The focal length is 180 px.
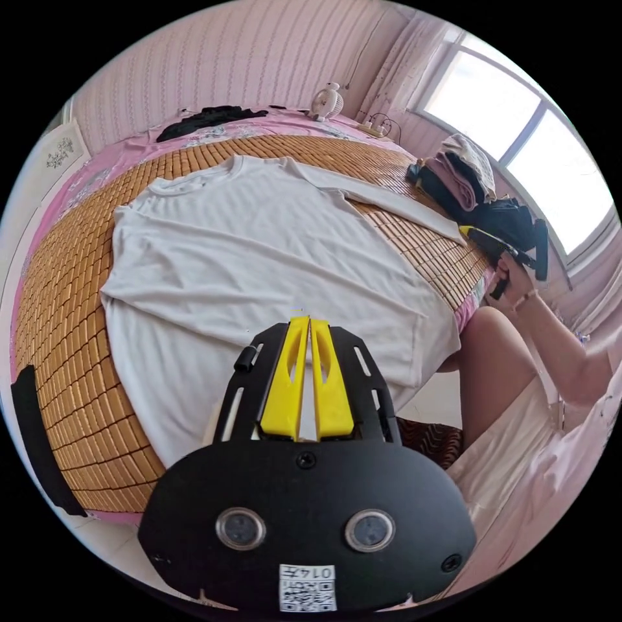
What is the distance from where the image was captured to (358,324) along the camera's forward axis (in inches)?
9.01

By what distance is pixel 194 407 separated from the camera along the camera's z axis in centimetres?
15.2

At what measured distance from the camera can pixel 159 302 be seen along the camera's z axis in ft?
0.59

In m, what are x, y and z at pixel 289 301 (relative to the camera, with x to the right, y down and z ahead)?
(-0.028, -0.018, 0.220)

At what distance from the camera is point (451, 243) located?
0.41 meters

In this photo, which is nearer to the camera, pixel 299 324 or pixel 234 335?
pixel 299 324

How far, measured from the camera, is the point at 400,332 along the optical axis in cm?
24.0

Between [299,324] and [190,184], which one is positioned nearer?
[299,324]

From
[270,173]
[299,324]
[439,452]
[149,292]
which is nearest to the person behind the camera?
[299,324]

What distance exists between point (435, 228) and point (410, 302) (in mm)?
315

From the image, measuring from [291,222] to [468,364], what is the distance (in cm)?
45.2

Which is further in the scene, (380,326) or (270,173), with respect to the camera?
(270,173)

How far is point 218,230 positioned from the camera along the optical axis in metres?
0.24

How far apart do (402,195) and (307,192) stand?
0.32 meters

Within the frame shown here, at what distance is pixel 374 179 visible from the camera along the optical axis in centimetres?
44.2

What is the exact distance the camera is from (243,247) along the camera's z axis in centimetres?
23.8

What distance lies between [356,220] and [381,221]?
2.98 inches

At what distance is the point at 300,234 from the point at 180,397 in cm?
27.2

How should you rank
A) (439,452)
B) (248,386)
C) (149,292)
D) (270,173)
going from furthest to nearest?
(270,173) → (439,452) → (149,292) → (248,386)

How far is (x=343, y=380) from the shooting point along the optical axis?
7.8cm

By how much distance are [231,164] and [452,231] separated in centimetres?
63.3

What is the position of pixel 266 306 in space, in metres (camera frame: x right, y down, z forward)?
(-0.054, -0.012, 0.212)

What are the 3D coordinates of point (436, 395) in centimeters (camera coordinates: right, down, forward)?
(67.8, 43.0, 81.3)
